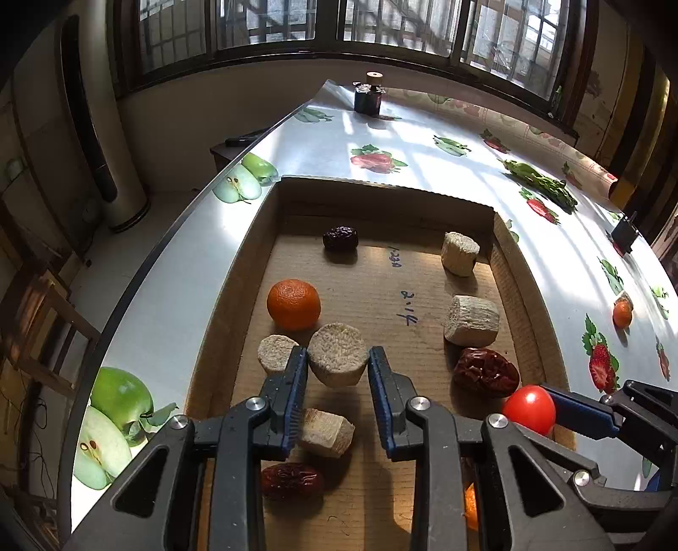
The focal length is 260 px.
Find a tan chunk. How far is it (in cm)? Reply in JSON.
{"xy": [326, 433], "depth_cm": 10.0}
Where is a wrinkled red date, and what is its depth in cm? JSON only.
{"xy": [283, 481], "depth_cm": 9.2}
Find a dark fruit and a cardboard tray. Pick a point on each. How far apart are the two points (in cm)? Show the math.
Dark fruit: pixel (342, 240), depth ≈ 19.3 cm
Cardboard tray: pixel (365, 507), depth ≈ 9.8 cm
Offset in the image plane ≈ 15.0 cm
Depth offset = 19.3 - 9.8 = 9.5 cm
Total distance = √(offset in the image plane² + depth offset²) = √(15.0² + 9.5²) = 17.8 cm
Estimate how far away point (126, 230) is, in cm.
130.2
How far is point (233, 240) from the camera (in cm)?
19.9
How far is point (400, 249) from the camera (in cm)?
21.0
